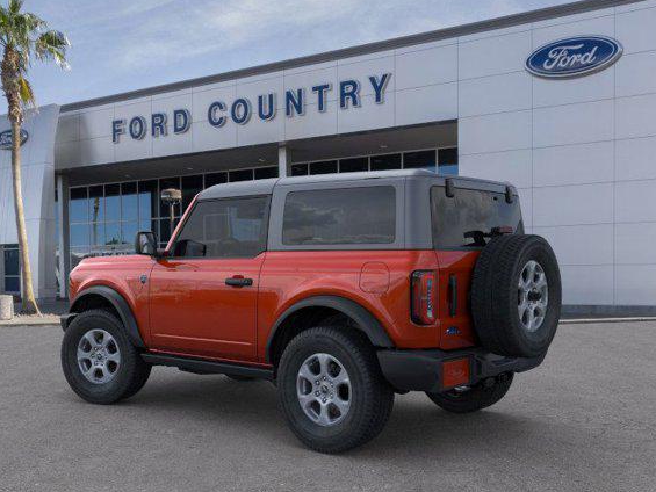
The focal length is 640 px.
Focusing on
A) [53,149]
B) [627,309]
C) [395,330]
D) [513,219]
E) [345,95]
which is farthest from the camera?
[53,149]

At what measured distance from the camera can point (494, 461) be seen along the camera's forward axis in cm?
432

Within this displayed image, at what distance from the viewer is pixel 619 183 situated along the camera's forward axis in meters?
16.2

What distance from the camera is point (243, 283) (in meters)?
4.98

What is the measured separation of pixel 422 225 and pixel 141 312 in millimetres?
2811

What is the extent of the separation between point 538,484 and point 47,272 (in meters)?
23.4

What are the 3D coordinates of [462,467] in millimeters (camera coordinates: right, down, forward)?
(894, 1469, 4217)

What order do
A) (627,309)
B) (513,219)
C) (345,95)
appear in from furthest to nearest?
(345,95) → (627,309) → (513,219)

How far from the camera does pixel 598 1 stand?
16463mm

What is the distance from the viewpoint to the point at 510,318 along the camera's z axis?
13.8ft

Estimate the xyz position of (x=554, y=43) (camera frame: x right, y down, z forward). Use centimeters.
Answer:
(598, -535, 1687)

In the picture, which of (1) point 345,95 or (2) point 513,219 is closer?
(2) point 513,219

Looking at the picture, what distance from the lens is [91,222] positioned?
29349 mm

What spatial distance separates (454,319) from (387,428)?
4.42 feet

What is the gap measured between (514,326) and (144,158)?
68.4ft

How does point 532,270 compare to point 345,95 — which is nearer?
point 532,270

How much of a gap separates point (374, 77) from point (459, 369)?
15.8 meters

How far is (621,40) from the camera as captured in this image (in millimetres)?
16214

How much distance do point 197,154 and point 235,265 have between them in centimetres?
1809

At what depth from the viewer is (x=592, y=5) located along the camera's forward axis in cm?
1649

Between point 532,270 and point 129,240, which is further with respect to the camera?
point 129,240

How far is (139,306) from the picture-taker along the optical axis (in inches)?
226

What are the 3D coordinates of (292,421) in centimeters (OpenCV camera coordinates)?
(-26, 128, 463)
